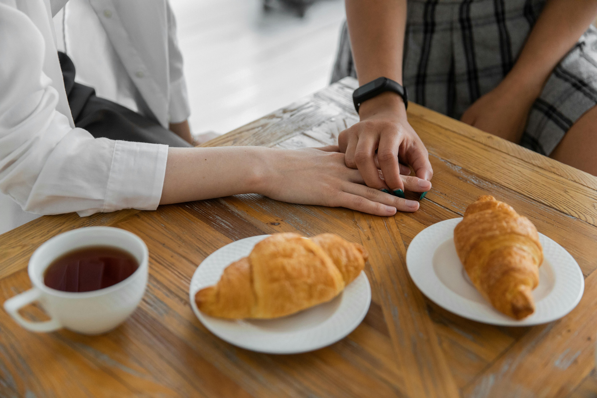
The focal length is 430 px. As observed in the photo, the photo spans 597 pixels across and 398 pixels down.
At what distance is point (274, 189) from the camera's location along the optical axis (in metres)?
0.69

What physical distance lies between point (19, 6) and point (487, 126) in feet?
3.31

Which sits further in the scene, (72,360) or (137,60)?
(137,60)

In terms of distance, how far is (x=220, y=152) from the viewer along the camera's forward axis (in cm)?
71

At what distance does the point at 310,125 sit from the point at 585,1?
28.8 inches

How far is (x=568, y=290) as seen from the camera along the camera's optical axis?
0.49 meters

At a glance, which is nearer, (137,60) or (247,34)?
(137,60)

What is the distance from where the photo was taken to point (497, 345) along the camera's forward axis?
47 cm

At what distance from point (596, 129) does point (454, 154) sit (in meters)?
0.36

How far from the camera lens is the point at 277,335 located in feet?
1.42

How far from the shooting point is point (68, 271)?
45 cm

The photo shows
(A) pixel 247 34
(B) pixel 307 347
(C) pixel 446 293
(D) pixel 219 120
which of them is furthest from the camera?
(A) pixel 247 34

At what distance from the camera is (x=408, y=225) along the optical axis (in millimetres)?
645

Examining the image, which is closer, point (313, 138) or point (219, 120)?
point (313, 138)

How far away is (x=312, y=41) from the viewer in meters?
3.21

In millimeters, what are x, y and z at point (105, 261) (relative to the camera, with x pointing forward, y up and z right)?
(457, -65, -203)

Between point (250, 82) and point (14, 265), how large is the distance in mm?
2305

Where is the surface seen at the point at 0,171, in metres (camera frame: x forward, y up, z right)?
(0.61, 0.04, -0.42)

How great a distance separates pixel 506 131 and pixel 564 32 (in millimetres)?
259

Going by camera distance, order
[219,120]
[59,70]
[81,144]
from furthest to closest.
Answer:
[219,120] → [59,70] → [81,144]

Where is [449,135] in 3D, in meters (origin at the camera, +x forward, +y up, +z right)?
(0.87, 0.13, 0.30)

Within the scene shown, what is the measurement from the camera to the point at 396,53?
99cm

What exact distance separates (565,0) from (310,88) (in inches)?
69.0
